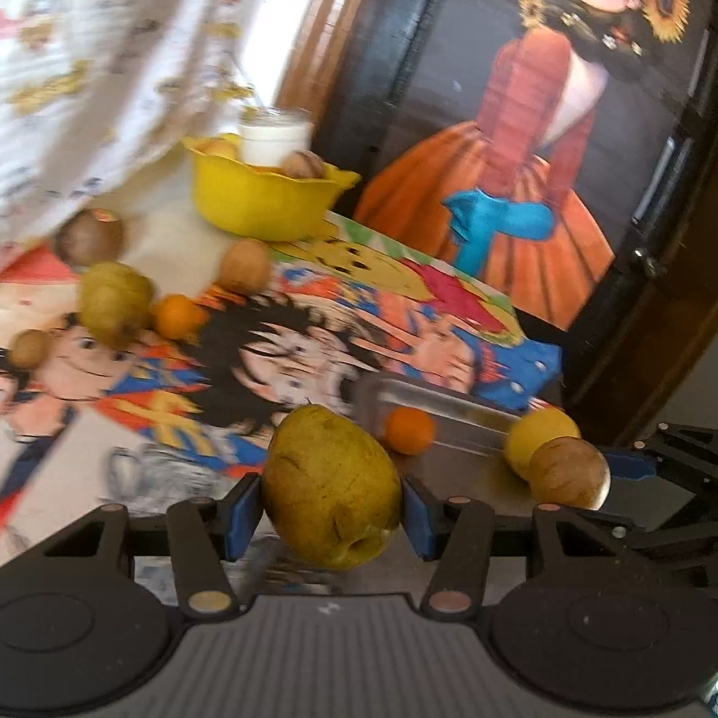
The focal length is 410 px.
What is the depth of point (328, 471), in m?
0.126
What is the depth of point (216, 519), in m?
0.101
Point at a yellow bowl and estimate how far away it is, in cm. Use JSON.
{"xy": [266, 202], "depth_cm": 40.3}
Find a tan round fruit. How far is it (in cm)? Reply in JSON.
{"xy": [245, 267], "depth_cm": 34.1}
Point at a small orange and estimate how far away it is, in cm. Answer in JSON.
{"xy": [179, 316], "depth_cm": 27.1}
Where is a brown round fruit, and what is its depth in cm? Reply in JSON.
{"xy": [90, 236], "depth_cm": 29.7}
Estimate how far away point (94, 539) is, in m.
0.077
